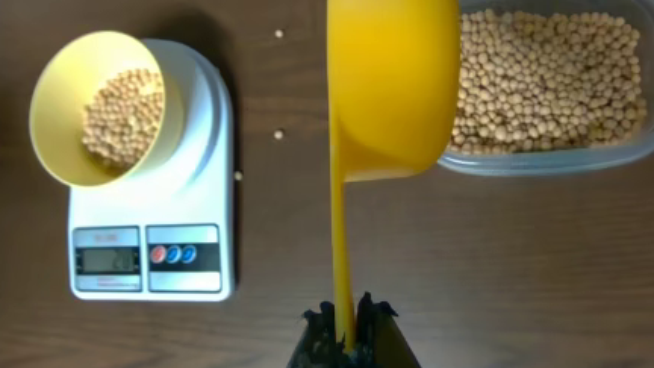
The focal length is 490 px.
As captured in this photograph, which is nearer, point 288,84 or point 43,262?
point 288,84

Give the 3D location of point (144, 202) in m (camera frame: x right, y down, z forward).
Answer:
(-0.152, 0.015, 0.412)

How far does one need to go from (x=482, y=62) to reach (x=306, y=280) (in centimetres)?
20.9

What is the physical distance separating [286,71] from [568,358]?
304 millimetres

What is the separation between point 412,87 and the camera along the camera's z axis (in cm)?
10.6

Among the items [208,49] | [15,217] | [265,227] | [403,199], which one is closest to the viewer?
[403,199]

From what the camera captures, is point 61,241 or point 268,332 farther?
point 61,241

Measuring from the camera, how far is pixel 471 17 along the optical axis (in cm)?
31.5

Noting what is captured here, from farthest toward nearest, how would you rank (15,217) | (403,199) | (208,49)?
(15,217), (208,49), (403,199)

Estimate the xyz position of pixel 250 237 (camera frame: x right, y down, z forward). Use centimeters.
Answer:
(-6.3, 4.3, 40.9)

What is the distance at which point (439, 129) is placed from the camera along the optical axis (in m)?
0.11

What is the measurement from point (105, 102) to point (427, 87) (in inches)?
14.33

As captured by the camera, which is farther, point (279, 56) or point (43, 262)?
point (43, 262)

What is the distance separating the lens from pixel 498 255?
0.35 metres

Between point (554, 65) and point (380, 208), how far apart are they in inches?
6.24

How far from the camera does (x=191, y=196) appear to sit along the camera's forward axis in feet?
1.32

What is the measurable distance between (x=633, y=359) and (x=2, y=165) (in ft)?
1.87

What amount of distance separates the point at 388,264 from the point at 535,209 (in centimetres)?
11.4

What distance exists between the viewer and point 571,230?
343 mm

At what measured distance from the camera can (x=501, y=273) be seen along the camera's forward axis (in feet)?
1.16

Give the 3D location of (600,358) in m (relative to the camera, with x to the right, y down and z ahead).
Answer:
(0.185, 0.118, 0.330)

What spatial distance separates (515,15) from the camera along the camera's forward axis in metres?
0.32

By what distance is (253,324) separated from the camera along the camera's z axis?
0.40 m
